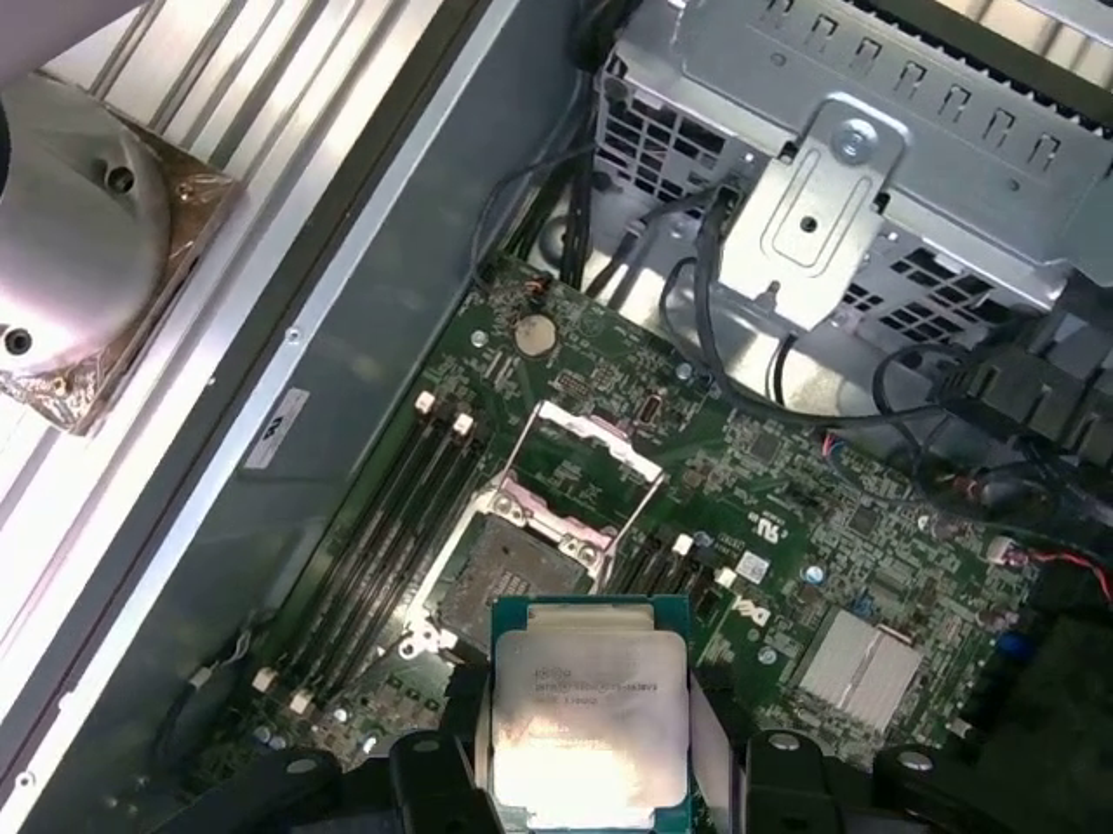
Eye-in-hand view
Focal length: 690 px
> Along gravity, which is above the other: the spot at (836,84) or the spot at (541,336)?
The spot at (836,84)
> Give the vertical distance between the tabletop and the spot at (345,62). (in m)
Around 0.000 metres
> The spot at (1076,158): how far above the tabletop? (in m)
Around 0.094 metres
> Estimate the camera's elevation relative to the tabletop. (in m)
Around 0.351 metres
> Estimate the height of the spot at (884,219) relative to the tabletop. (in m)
Around 0.092 metres
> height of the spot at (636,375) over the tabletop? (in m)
Around 0.016 metres
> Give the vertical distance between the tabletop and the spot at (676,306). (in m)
Around 0.000 metres
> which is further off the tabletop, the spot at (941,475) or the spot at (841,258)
The spot at (841,258)
